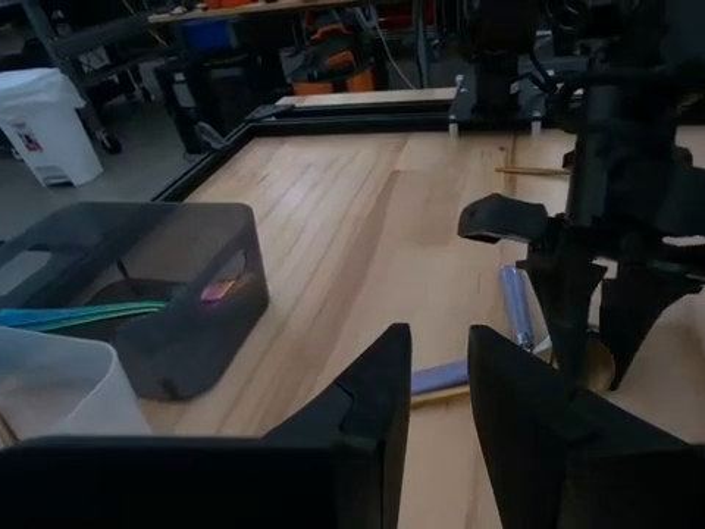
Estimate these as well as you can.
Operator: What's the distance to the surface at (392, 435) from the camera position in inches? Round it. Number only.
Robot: 3
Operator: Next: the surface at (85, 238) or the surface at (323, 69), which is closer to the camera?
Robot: surface at (85, 238)
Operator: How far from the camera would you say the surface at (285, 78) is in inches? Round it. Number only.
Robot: 119
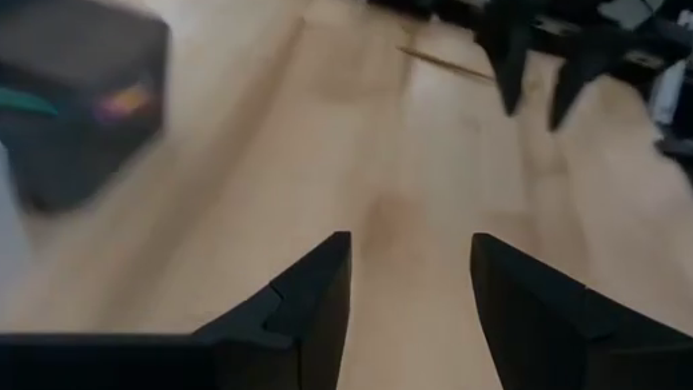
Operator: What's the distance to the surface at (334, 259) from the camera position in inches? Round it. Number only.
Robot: 3
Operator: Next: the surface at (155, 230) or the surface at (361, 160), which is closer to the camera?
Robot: surface at (155, 230)
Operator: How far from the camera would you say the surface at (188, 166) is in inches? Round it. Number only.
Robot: 13
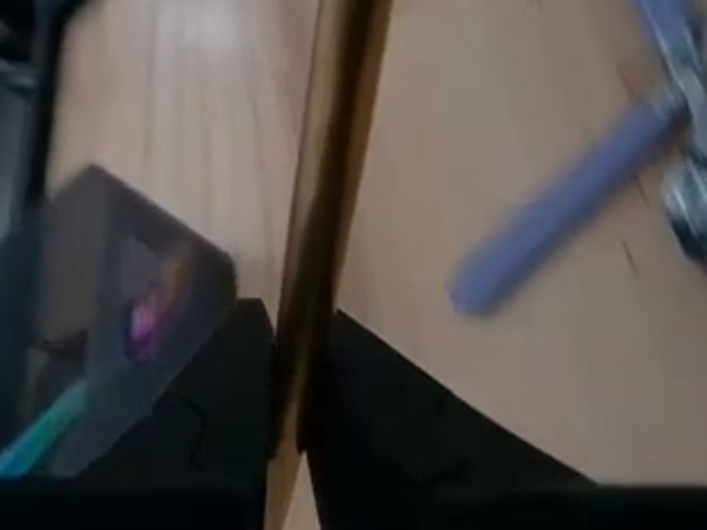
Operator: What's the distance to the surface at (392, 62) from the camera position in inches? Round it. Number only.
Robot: 13
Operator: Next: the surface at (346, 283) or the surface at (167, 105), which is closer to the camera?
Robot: surface at (346, 283)
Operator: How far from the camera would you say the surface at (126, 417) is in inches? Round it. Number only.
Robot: 10
